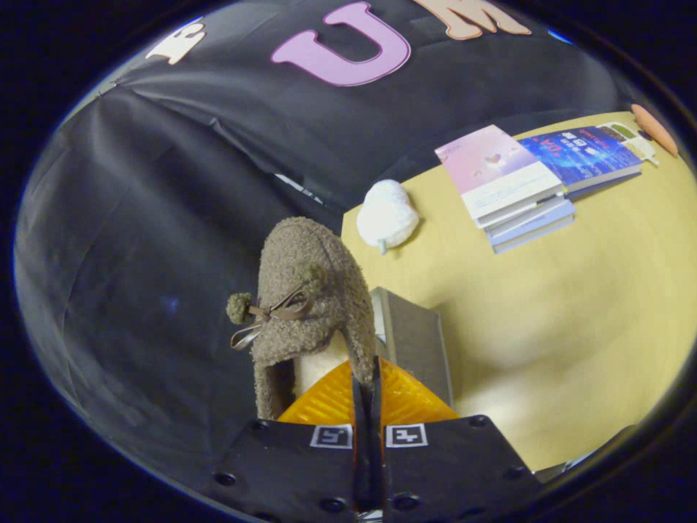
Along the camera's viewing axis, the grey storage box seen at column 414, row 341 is 26.2 centimeters out.
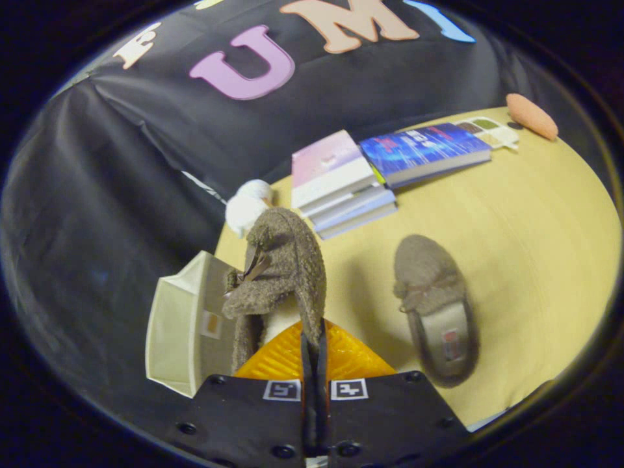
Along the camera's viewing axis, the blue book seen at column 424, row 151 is 35.6 centimeters out.
